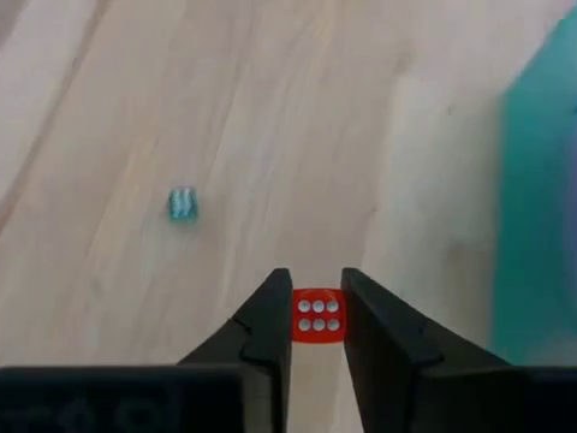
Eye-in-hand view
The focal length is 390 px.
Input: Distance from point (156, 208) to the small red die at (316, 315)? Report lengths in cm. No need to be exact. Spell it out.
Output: Fourteen centimetres.
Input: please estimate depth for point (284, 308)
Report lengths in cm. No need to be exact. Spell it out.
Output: Eight centimetres.
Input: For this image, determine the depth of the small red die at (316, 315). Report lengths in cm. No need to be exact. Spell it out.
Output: Ten centimetres.
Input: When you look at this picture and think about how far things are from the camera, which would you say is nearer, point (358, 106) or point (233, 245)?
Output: Point (233, 245).
